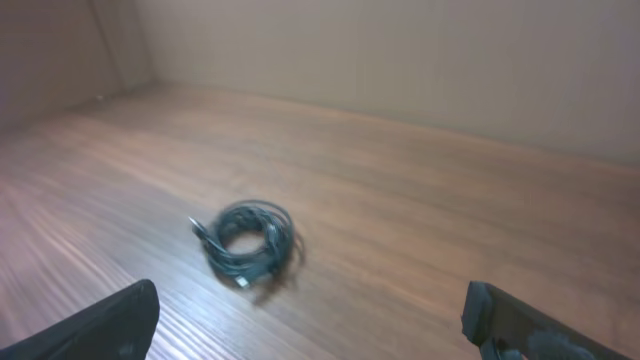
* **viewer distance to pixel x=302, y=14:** 65.5 centimeters
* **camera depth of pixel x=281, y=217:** 42.0 centimeters
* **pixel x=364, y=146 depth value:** 56.9 centimeters
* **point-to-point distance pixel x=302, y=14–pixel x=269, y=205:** 42.6 centimeters
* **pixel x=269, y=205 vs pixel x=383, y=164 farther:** pixel x=383, y=164
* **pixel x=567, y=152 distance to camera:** 51.7 centimeters
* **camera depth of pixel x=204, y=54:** 86.6 centimeters
